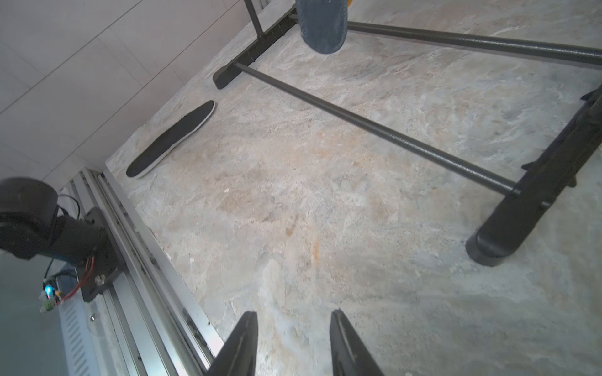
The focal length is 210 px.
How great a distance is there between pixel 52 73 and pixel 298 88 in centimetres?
56.7

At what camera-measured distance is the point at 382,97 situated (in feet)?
1.05

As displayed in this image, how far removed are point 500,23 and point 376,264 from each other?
38.7 cm

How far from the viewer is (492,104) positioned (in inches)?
10.08

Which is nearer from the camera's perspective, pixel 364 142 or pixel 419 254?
pixel 419 254

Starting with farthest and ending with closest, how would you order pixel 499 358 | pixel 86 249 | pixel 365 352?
pixel 86 249
pixel 499 358
pixel 365 352

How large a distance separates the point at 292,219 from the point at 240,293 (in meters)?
0.10

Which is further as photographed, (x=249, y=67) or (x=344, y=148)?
(x=249, y=67)

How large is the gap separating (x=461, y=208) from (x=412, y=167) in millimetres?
65

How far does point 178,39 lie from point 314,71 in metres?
0.47

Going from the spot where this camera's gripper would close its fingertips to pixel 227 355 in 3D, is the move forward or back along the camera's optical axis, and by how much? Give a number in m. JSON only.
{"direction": "back", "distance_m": 0.028}

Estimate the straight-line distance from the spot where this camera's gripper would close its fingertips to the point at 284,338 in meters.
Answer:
0.14

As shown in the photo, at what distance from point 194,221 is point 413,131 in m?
0.34

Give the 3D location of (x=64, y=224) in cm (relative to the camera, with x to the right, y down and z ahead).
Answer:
(-36.5, 3.7, 33.8)

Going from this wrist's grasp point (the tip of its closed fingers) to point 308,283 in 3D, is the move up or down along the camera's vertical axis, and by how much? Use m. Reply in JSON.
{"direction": "down", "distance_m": 0.036}

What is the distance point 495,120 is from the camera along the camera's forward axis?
24.4 cm

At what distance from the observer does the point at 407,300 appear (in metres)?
0.20

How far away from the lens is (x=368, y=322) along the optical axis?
19.7 centimetres

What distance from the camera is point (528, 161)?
21.3 centimetres

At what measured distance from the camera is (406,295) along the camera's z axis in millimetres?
197

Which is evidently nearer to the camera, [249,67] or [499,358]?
[499,358]

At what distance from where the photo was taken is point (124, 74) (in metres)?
0.56

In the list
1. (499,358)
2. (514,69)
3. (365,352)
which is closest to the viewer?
(365,352)

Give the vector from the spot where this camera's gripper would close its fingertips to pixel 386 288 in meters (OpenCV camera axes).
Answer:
(0.091, 0.031, 0.110)

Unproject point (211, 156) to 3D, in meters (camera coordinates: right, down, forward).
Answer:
(-0.150, -0.075, 0.396)

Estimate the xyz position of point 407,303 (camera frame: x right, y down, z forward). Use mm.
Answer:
(107, 90, 194)

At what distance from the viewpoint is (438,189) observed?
231 mm
